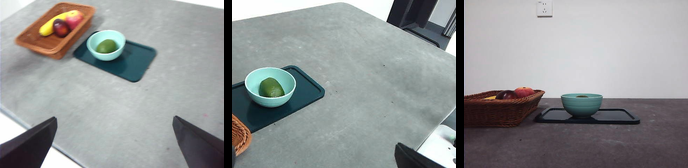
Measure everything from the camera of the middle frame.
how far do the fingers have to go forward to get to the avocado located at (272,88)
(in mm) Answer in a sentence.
Ignoring sideways offset, the avocado located at (272,88) is ahead of the fingertips along the tool axis by 404 mm.
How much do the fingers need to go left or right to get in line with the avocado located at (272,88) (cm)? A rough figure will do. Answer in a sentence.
Compared with the fingertips, the avocado located at (272,88) sits off to the side by 11 cm left.
